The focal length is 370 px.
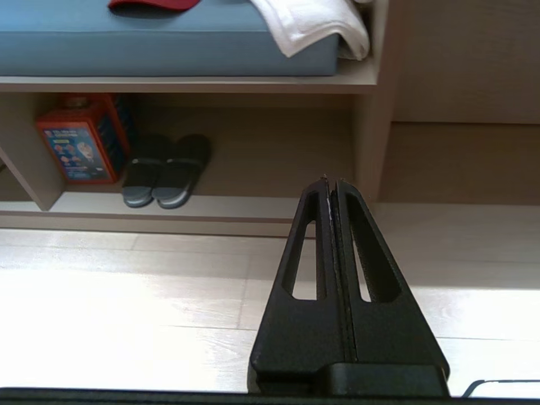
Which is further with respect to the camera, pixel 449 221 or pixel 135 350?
pixel 449 221

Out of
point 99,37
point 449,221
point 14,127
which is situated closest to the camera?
point 99,37

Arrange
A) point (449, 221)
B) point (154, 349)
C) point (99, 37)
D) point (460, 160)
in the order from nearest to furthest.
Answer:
point (99, 37)
point (154, 349)
point (449, 221)
point (460, 160)

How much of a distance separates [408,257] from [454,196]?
26.9 centimetres

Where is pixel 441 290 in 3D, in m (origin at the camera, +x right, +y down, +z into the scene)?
(0.394, 0.201, 0.804)

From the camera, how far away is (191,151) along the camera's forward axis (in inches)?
41.56

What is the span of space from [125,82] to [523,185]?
1066 mm

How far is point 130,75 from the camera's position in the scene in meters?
0.689

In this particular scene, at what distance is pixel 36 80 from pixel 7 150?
0.741 feet

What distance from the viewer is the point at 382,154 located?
729mm

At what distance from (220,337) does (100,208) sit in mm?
460

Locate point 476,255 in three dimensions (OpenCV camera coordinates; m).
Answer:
(0.509, 0.131, 0.859)

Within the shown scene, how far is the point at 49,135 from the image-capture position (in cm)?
92.6

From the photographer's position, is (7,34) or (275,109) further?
(275,109)

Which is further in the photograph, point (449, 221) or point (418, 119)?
point (418, 119)

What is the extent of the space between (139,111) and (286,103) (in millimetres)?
496

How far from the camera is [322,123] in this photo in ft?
3.784

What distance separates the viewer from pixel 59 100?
959 mm

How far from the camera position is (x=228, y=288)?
0.857 metres

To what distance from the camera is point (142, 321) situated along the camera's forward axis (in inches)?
32.13

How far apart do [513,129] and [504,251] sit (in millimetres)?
551

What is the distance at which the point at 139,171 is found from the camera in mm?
999

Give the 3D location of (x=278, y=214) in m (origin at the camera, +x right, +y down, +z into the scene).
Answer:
(0.023, 0.028, 0.910)
